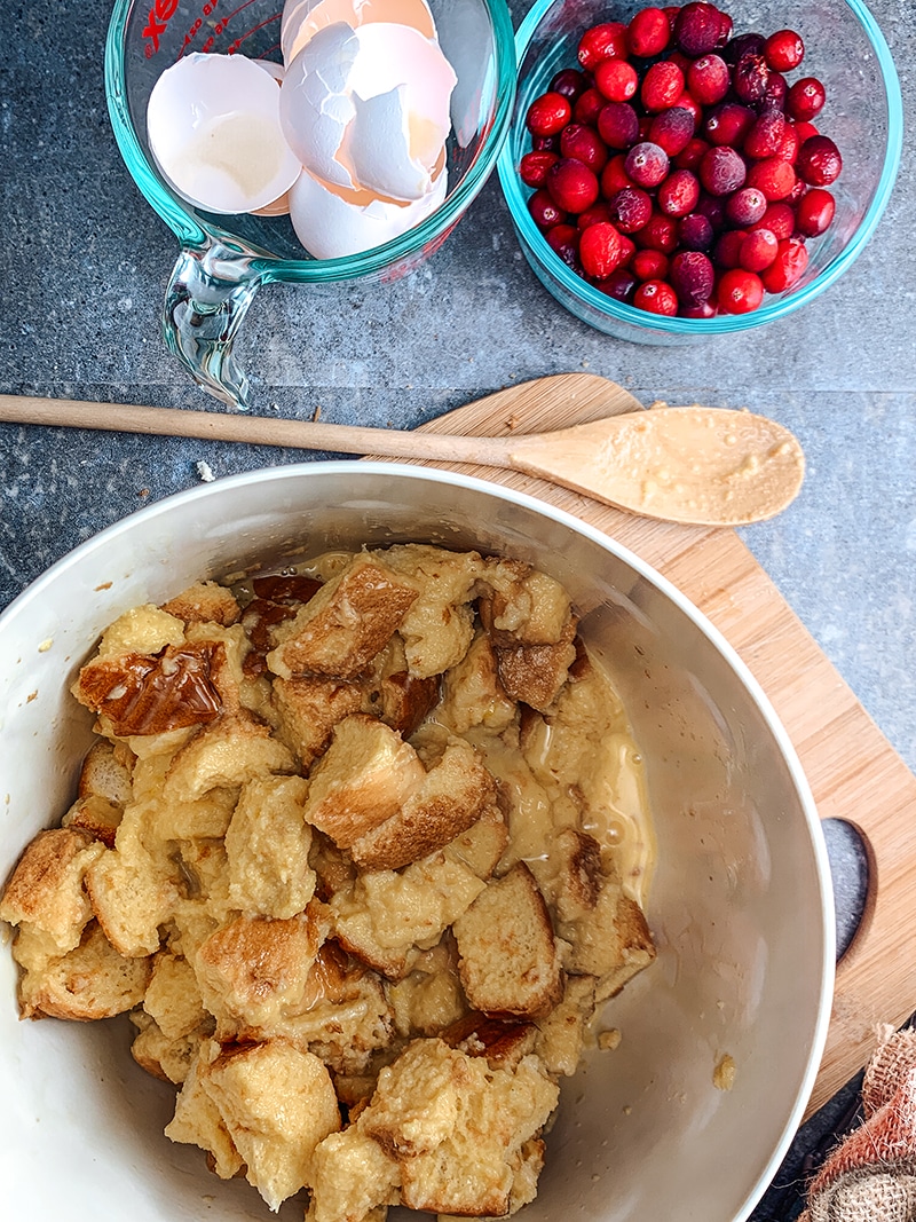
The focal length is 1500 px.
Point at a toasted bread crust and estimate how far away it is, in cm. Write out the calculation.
Pixel: (344, 623)
Edges: (275, 673), (402, 581)
Span in the image = √((402 − 275)² + (673 − 581)²) = 157 px
True span ≈ 4.4 cm
Depth = focal length × true span ÷ span in the image = 1500 × 4.4 ÷ 157 = 42.0 cm
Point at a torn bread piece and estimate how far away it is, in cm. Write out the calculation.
Pixel: (271, 1110)
Edges: (245, 1043), (302, 1187)
Span in the image = √((302 − 245)² + (1187 − 1043)²) = 155 px
True span ≈ 4.1 cm
Depth = focal length × true span ÷ span in the image = 1500 × 4.1 ÷ 155 = 39.7 cm
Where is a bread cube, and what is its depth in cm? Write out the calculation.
Pixel: (510, 948)
Edges: (505, 875), (513, 1014)
Span in the image = √((513 − 505)² + (1014 − 875)²) = 139 px
True span ≈ 4.0 cm
Depth = focal length × true span ÷ span in the image = 1500 × 4.0 ÷ 139 = 43.2 cm
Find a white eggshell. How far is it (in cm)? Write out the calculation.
Pixel: (369, 108)
Edges: (316, 33), (427, 192)
Span in the image = √((427 − 316)² + (192 − 33)²) = 194 px
True span ≈ 5.0 cm
Depth = focal length × true span ÷ span in the image = 1500 × 5.0 ÷ 194 = 38.7 cm
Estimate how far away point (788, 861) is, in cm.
39.7
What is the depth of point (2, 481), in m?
0.460
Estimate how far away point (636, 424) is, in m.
0.445
